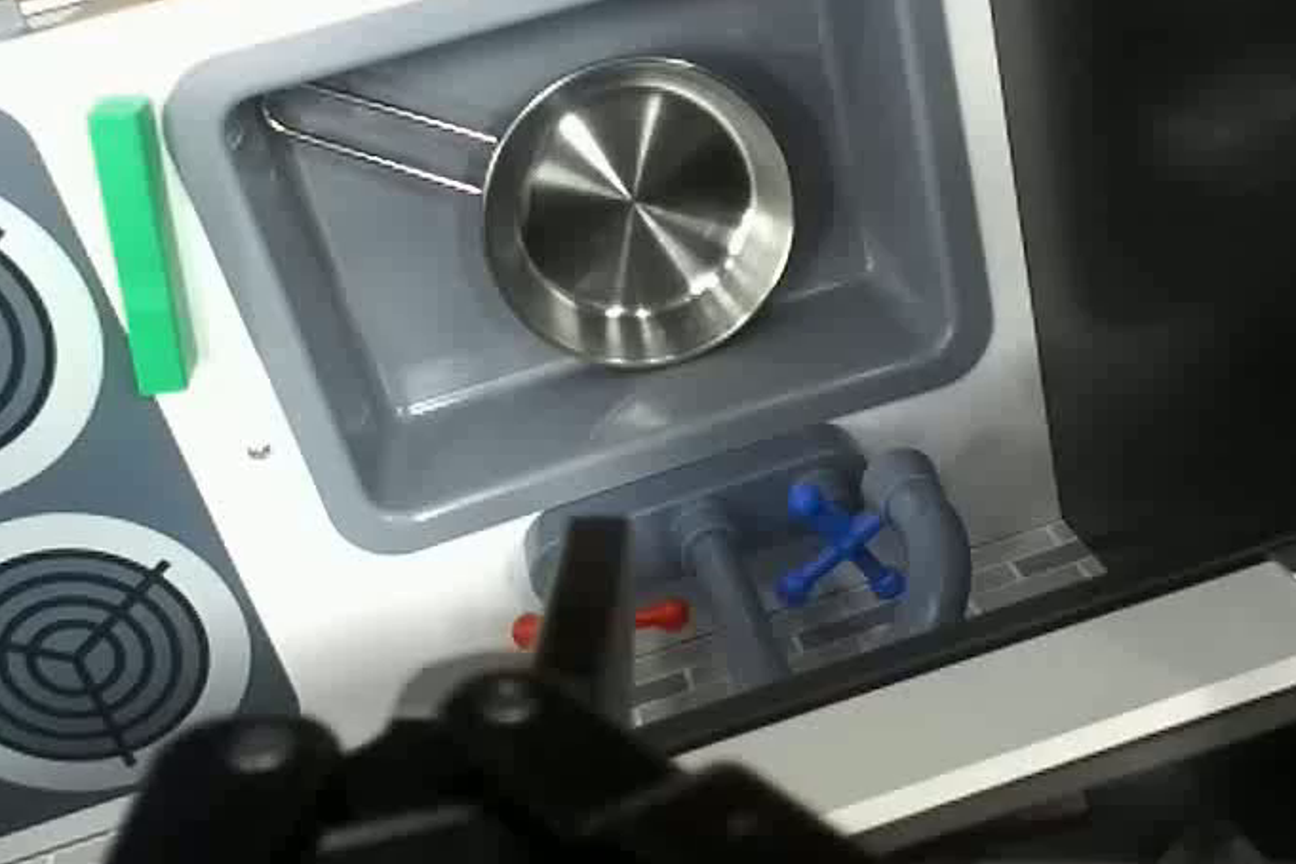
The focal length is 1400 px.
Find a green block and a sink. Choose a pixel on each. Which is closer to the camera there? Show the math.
Green block: at (139, 240), depth ≈ 43.0 cm
Sink: at (379, 297), depth ≈ 53.1 cm
Depths: 43.0 < 53.1
Closer to the camera: green block
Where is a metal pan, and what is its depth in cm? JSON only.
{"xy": [634, 206], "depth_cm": 53.0}
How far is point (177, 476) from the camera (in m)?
0.477
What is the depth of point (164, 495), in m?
0.479
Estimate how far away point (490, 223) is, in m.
0.513
